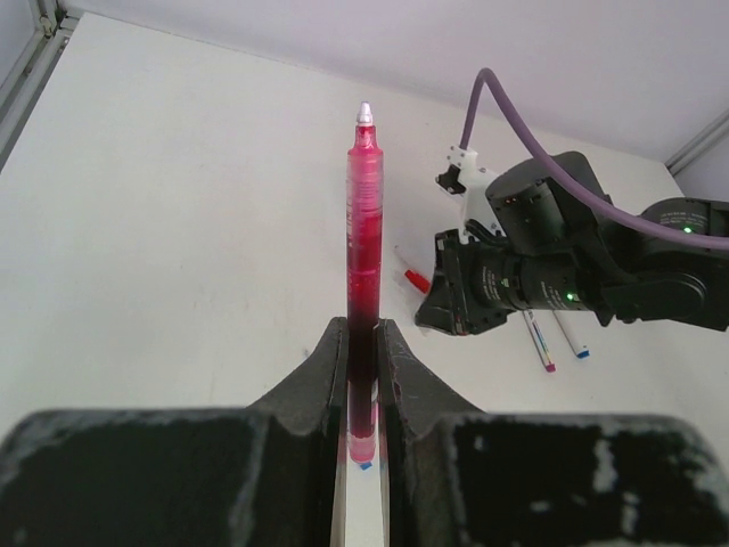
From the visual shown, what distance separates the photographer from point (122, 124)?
52.0 cm

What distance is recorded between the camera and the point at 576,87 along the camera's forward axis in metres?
0.793

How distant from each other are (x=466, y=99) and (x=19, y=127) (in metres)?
0.658

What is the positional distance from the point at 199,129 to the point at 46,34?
0.272m

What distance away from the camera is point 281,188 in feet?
1.793

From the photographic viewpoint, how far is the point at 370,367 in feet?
0.447

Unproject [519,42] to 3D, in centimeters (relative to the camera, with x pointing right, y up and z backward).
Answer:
(24.7, 37.6, -71.3)

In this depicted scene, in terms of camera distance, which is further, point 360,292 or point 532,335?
point 532,335

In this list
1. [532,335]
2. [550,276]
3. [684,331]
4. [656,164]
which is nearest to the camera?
[550,276]

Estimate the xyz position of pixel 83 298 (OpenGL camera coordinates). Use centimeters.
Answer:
(-25.7, -2.1, -39.7)

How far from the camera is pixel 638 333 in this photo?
2.026ft

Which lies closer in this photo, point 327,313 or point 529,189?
point 529,189

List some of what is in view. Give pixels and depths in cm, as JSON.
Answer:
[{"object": "red pen", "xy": [365, 217], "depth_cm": 11.4}]

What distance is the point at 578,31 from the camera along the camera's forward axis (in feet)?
2.317

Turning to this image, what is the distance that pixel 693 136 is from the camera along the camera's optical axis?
0.918m

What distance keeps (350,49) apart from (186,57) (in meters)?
0.247

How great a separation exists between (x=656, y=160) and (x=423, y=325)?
807mm

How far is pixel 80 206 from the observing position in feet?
1.458
